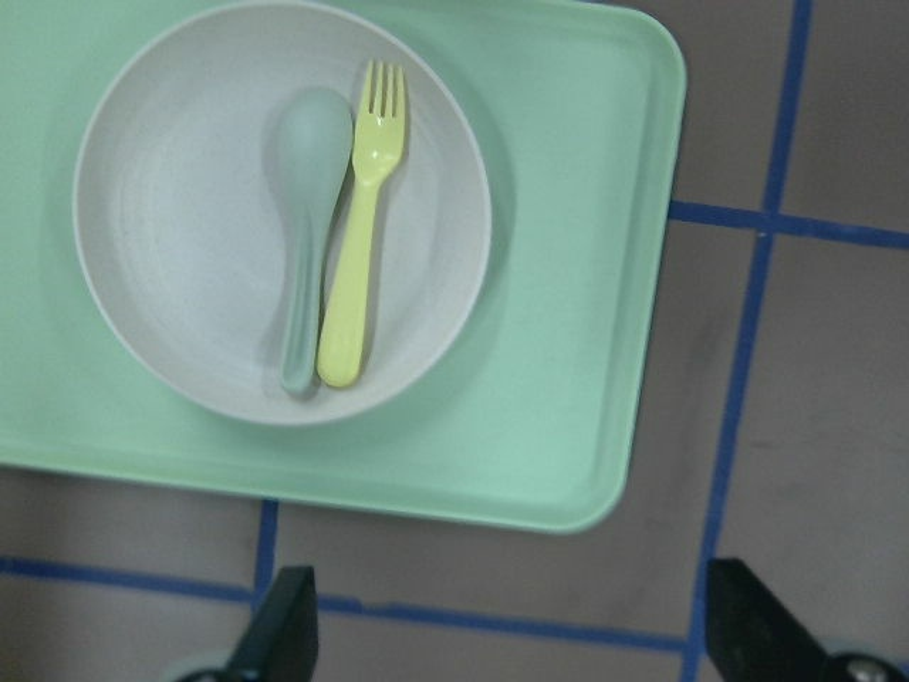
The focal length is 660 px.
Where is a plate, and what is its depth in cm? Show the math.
Position in the image: (181, 230)
Opposite edges: (74, 213), (490, 213)
Span in pixels = 490 - 74 = 416 px
Actual span ~ 19.9 cm
Distance from the camera = focal length * actual span / span in pixels = 660 * 19.9 / 416 = 31.6 cm
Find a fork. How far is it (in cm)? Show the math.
Position in the image: (379, 131)
Opposite edges: (337, 387), (391, 63)
Span in pixels = sqrt((391 - 337)**2 + (387 - 63)**2) = 328 px
Actual span ~ 16.1 cm
Distance from the camera = focal length * actual span / span in pixels = 660 * 16.1 / 328 = 32.4 cm
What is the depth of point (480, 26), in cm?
33.4
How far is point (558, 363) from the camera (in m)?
0.351
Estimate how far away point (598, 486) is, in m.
0.357
